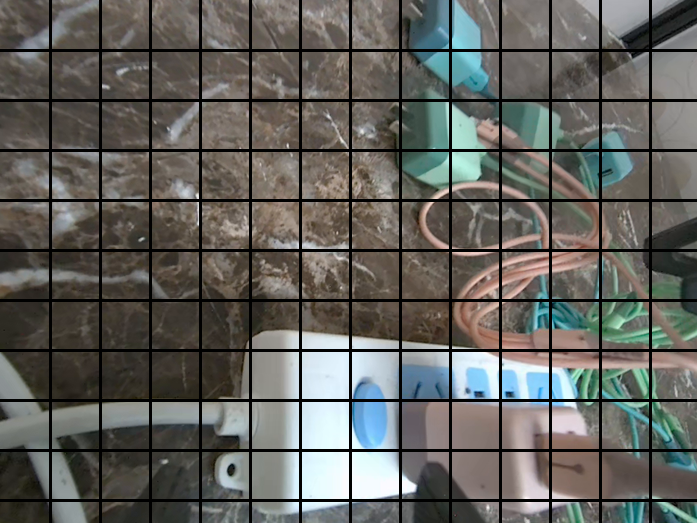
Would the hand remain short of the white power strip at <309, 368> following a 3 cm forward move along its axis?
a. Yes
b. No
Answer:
a
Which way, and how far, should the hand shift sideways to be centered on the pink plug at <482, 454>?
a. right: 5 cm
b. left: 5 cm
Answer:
a
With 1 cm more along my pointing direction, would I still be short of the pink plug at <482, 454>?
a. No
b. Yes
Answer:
b
